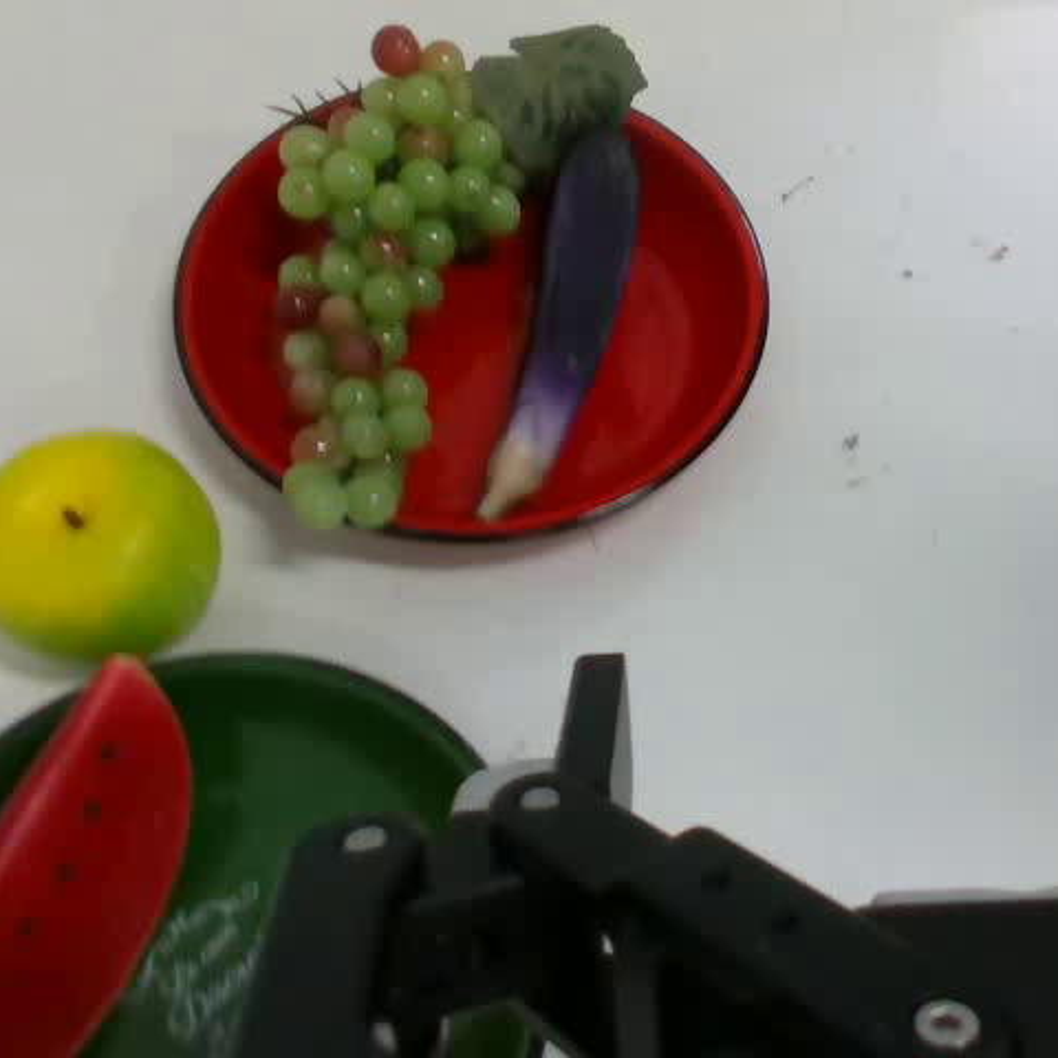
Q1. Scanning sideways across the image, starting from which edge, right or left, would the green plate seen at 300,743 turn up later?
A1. right

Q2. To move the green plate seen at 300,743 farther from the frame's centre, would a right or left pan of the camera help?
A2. right

